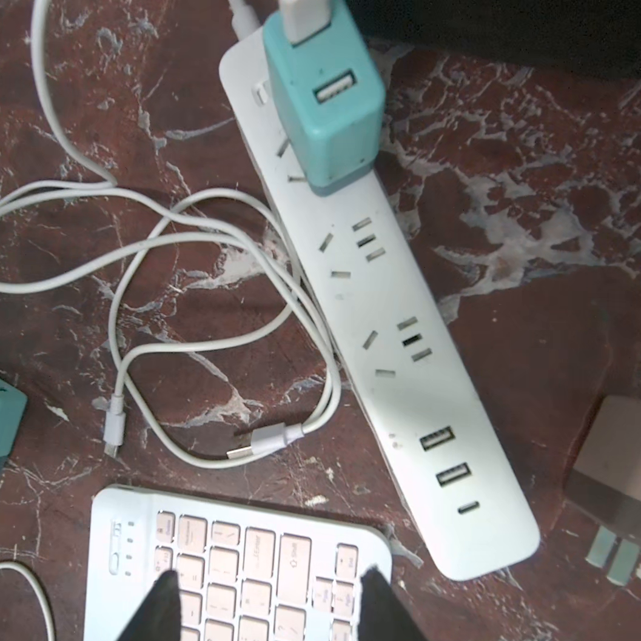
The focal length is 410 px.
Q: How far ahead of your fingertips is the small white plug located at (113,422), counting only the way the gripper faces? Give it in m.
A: Approximately 0.108 m.
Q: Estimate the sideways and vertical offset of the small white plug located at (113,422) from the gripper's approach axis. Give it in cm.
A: Left 7.9 cm and down 3.1 cm.
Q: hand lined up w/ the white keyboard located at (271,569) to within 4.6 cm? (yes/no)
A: No.
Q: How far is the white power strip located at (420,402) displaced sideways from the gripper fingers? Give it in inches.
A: Right 2.3 in.
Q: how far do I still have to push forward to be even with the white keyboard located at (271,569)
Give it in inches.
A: Approximately 2.7 in.
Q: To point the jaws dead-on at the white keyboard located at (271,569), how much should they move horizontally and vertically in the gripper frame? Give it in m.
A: Right 0.001 m and down 0.082 m.
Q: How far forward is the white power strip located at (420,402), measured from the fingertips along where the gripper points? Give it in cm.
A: Approximately 7.5 cm.
